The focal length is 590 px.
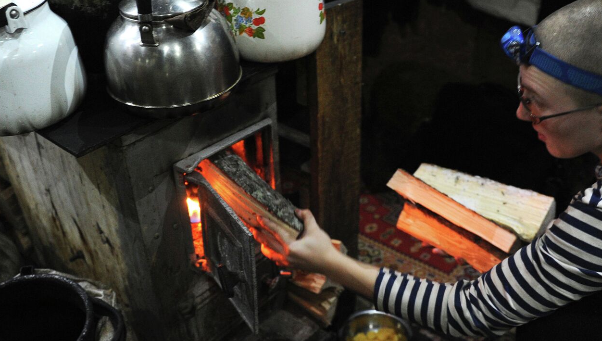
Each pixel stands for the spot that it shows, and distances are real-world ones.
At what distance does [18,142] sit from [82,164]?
60cm

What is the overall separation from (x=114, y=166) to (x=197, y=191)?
0.36 m

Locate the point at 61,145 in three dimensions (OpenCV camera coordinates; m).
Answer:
(-0.76, -0.08, 1.86)

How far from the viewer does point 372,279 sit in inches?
88.5

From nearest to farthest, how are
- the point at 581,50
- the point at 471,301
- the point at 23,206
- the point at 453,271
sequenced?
the point at 581,50, the point at 471,301, the point at 23,206, the point at 453,271

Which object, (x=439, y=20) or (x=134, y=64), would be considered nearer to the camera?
(x=134, y=64)

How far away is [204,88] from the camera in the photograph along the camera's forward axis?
1.92 metres

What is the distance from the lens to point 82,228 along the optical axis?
8.35 feet

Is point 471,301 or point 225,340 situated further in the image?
point 225,340

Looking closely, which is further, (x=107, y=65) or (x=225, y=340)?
(x=225, y=340)

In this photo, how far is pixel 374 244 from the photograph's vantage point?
3.92 metres

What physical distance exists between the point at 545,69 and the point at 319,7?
859mm

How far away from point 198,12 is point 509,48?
3.45 feet

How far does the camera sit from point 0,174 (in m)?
3.33

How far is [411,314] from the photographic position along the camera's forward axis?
87.7 inches

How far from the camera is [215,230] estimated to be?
7.71ft

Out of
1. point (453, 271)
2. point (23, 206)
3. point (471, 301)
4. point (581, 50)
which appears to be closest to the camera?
point (581, 50)

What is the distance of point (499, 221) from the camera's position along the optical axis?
2.52 metres

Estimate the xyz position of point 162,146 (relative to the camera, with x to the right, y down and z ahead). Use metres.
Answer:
(-0.52, -0.09, 2.19)

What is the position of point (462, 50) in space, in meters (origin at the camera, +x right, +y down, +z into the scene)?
(1.16, -0.86, 4.21)

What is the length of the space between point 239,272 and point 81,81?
888 millimetres

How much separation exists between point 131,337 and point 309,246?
750 millimetres

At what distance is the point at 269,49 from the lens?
7.27 ft
